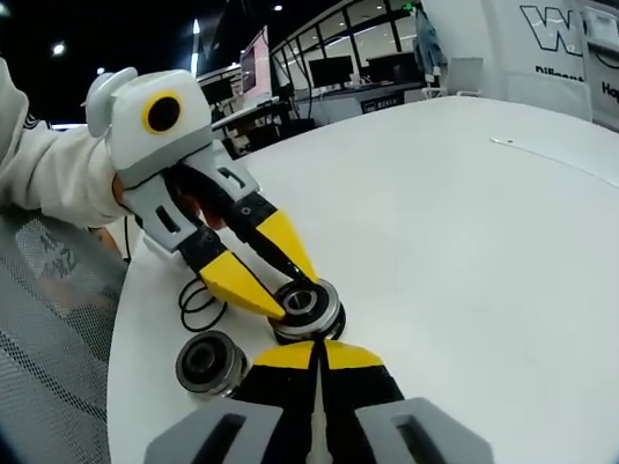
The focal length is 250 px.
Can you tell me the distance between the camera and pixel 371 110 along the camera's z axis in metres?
1.956

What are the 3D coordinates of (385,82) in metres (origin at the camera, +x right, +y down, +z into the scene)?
(0.768, -1.503, 2.054)

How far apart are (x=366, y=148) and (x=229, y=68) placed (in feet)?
20.997

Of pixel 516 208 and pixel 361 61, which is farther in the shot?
pixel 361 61

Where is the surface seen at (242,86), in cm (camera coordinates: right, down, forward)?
(-27.6, -59.1, 84.2)

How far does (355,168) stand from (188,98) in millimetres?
256

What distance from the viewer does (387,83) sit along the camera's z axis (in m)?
1.998

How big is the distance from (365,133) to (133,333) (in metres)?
0.512

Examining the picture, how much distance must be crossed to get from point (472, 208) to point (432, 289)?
4.05 inches

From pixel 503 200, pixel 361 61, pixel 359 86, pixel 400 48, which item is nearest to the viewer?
pixel 503 200

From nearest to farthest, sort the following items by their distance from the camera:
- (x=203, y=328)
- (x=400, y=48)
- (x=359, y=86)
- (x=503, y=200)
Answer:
(x=203, y=328) → (x=503, y=200) → (x=359, y=86) → (x=400, y=48)

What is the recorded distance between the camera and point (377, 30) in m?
2.762

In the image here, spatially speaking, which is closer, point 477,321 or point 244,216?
point 477,321

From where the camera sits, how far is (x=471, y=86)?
4.903 feet

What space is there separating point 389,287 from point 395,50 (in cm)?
400.1

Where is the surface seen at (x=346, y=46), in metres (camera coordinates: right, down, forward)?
(0.661, -3.349, 3.471)

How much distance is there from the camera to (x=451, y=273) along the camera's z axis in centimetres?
13.8

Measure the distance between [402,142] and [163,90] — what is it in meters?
0.375

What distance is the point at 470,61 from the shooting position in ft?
4.564

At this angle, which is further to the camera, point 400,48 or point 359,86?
point 400,48

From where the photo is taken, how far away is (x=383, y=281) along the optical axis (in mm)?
151

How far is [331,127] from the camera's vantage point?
0.608m

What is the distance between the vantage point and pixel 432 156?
297mm
